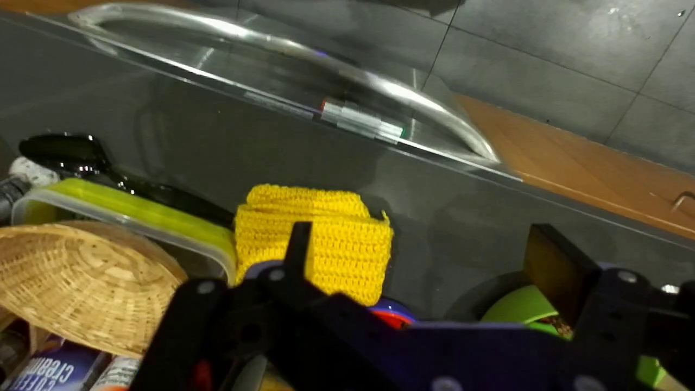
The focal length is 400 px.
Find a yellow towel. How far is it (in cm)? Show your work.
Location: (345, 246)
Edge pixels: (235, 226), (391, 254)
Span in pixels = sqrt((391 - 235)^2 + (254 - 226)^2) = 158 px
Real span ≈ 17.2 cm
Depth = focal length * real span / span in pixels = 400 * 17.2 / 158 = 43.5 cm
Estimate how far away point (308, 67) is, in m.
0.47
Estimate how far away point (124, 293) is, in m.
0.46
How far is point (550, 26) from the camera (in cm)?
111.2
